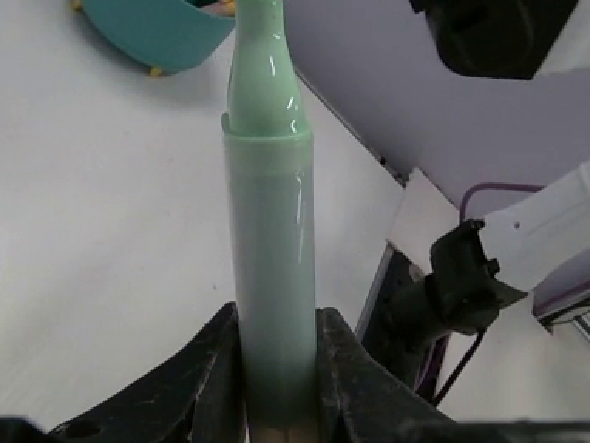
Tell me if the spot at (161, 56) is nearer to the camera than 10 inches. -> No.
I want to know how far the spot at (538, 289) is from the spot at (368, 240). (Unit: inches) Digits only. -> 14.1
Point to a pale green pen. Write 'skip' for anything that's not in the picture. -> (267, 181)
